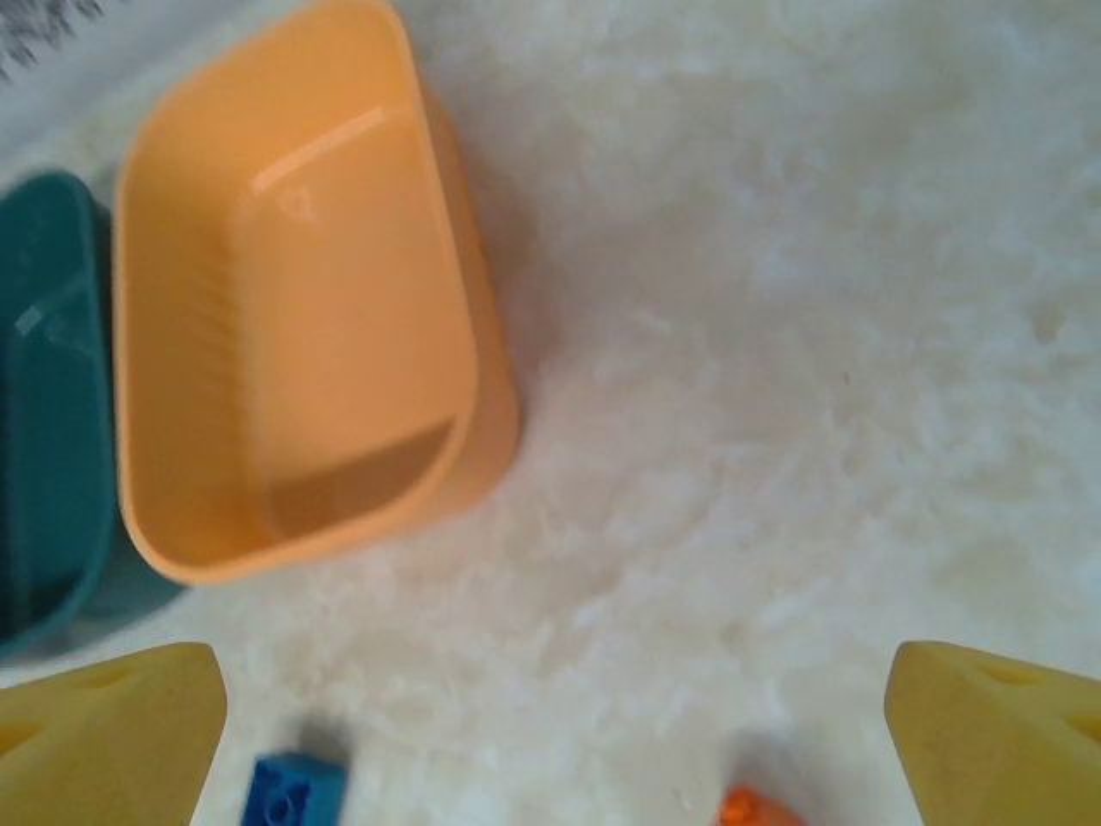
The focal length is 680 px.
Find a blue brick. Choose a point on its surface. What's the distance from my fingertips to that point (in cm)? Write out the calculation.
Where the fingertips would meet: at (555, 676), depth ≈ 9.3 cm
Blue brick: at (293, 795), depth ≈ 25.9 cm
Forward = object depth - fingertip depth = 25.9 - 9.3 = 16.6 cm
Right of the fingertips ≈ -10.0 cm
Down from the fingertips ≈ 11.0 cm
Total distance = √(forward² + right² + down²) = √(16.6² + (-10.0)² + 11.0²) = 22.3 cm
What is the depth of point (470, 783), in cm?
25.7
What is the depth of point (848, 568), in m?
0.229
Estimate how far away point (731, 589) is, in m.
0.241
